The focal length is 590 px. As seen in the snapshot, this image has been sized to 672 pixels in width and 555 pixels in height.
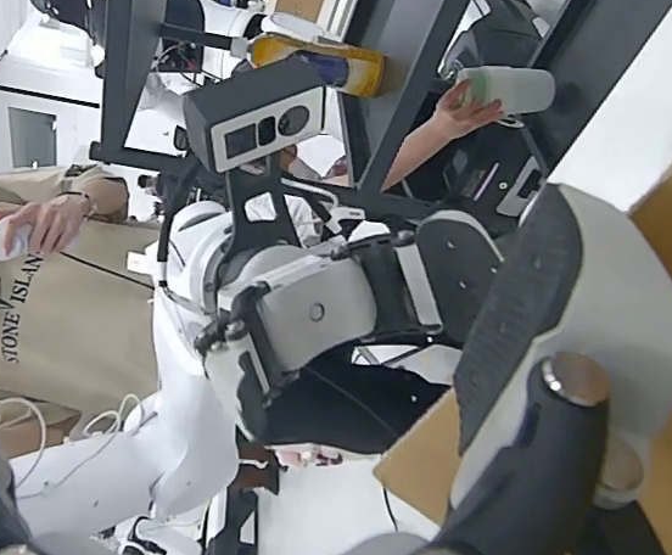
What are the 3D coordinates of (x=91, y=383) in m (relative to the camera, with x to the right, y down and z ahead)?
(-0.359, 0.158, 0.883)

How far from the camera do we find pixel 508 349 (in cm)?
9.5

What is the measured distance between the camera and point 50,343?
86.7 centimetres

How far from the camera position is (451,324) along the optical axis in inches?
10.84

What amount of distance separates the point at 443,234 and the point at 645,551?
18.6 cm

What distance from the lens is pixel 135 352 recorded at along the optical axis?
89.8 centimetres

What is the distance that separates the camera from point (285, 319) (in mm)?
283

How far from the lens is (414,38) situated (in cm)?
62.2

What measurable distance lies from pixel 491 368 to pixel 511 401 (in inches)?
0.66

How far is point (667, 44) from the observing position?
0.45 m

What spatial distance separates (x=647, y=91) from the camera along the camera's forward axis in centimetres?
46.6

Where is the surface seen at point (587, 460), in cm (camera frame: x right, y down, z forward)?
(2.8, 2.0, 7.5)

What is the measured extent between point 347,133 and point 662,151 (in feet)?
1.42

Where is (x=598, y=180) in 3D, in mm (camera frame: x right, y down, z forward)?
(219, -81, 512)

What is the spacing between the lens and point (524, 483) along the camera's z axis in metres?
0.07

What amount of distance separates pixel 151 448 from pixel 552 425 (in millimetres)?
591
